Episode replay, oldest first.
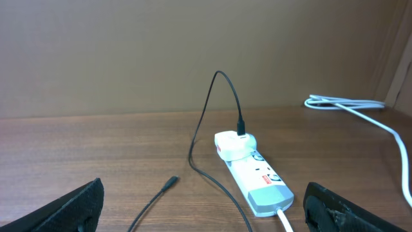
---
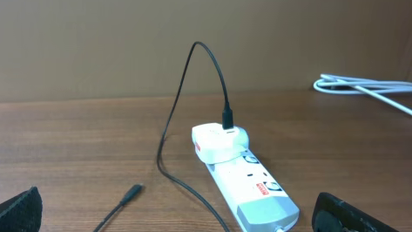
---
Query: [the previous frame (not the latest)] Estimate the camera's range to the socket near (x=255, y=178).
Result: Roughly 32.5 cm.
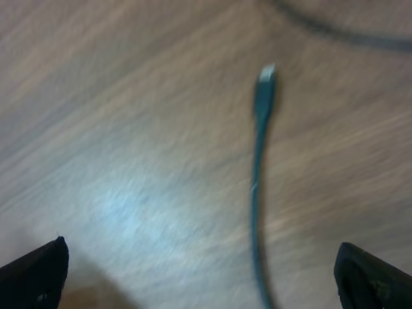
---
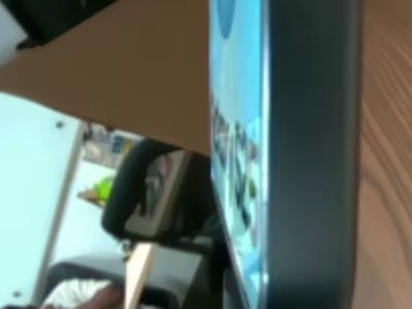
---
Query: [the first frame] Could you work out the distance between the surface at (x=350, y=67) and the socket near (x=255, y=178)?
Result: Roughly 48.4 cm.
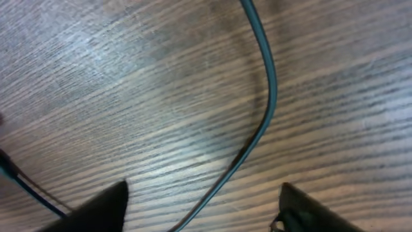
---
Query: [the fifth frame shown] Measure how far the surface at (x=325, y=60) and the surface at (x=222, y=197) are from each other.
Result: Roughly 10.1 cm.
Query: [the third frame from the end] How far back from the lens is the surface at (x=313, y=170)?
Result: Roughly 15.7 cm.
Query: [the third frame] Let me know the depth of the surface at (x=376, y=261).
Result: Roughly 7.8 cm.
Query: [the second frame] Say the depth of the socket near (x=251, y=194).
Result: Roughly 32.5 cm.
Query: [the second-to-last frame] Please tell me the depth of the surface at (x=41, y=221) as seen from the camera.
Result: Roughly 239.2 cm.
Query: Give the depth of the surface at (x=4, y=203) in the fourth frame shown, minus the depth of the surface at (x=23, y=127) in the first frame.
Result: 176.9 cm.
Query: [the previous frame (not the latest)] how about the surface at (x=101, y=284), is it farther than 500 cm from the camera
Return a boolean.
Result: False
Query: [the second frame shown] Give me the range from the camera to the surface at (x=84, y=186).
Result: Roughly 36.8 cm.
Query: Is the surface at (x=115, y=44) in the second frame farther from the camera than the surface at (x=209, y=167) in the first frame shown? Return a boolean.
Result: True
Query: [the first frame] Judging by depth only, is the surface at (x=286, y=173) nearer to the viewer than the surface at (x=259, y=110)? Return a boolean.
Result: True
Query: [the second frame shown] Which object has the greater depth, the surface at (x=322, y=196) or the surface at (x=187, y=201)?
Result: The surface at (x=187, y=201).
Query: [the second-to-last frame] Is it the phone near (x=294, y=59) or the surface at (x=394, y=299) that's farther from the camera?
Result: The surface at (x=394, y=299).
